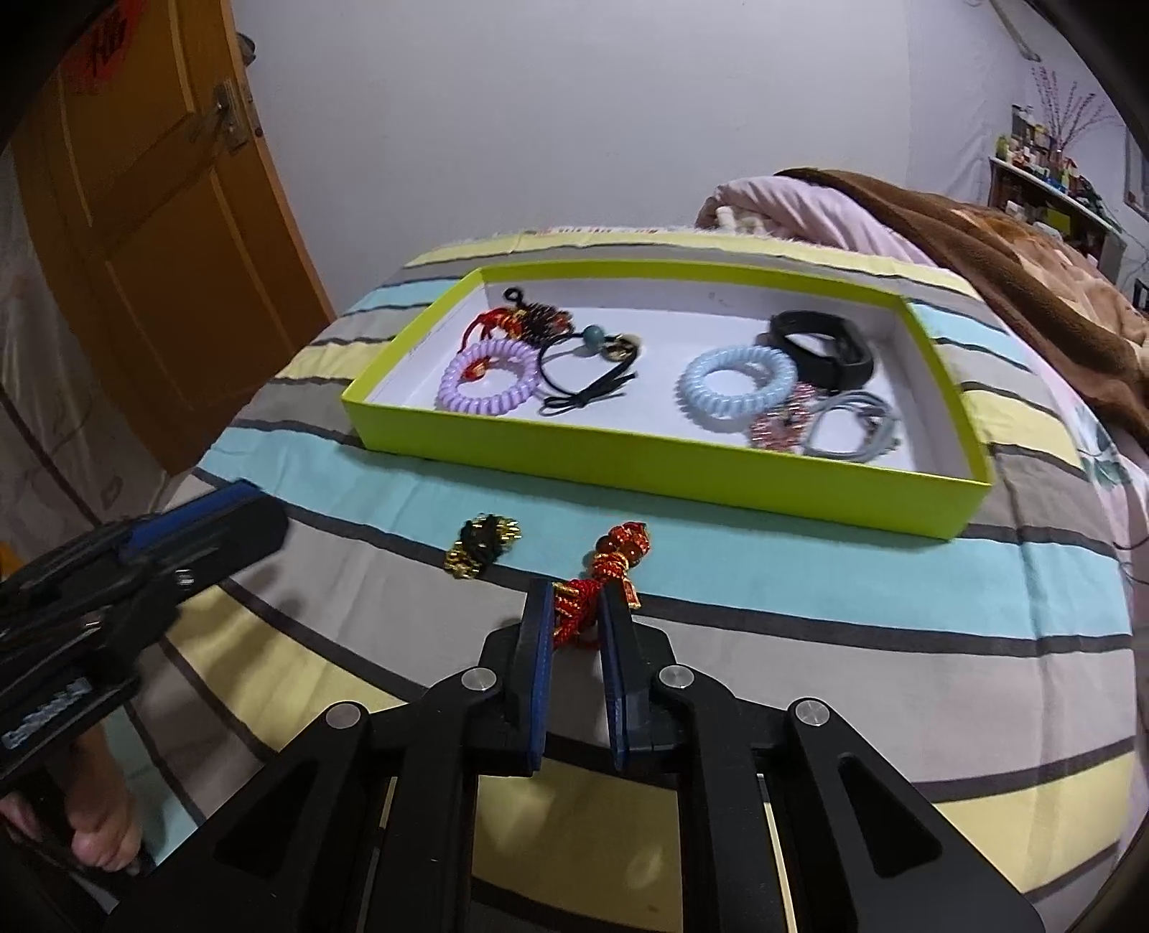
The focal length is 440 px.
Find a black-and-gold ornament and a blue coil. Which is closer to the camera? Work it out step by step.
Black-and-gold ornament: at (483, 546), depth ≈ 15.3 cm
Blue coil: at (740, 381), depth ≈ 20.0 cm
Comparison: 15.3 < 20.0
Closer to the camera: black-and-gold ornament
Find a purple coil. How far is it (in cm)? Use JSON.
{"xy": [489, 377], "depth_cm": 23.4}
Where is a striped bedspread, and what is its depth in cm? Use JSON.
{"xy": [862, 589], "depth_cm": 12.4}
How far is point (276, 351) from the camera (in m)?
0.922
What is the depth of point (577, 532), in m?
0.161
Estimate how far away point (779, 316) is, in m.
0.210
